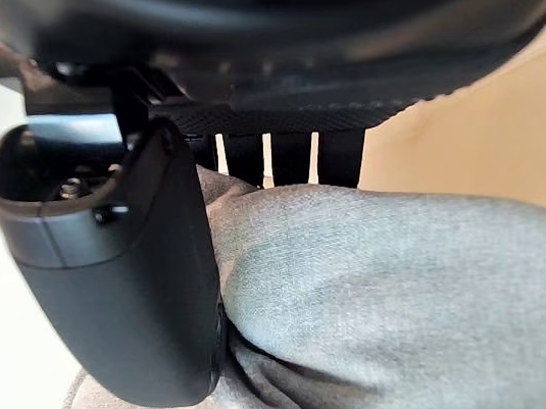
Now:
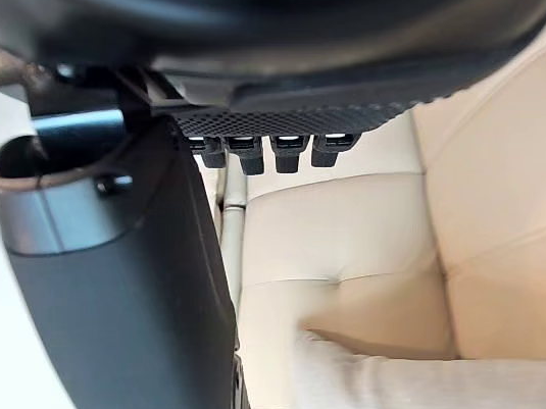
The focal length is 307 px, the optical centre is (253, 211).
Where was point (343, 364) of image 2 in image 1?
hidden
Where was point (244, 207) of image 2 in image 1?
hidden
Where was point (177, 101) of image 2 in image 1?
on the gripper
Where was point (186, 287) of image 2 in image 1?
on the gripper
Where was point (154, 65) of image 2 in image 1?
on the gripper
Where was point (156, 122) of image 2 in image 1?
on the gripper
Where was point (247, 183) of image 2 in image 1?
hidden
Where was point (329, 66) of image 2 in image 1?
on the gripper
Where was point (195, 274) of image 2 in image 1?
on the gripper
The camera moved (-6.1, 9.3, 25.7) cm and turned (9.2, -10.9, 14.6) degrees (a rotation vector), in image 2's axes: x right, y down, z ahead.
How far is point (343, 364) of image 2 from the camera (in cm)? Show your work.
In image 1: hidden, so can't triangulate
Depth by eye ≈ 34.9 cm
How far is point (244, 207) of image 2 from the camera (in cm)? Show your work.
In image 1: hidden, so can't triangulate
Depth by eye ≈ 75.4 cm
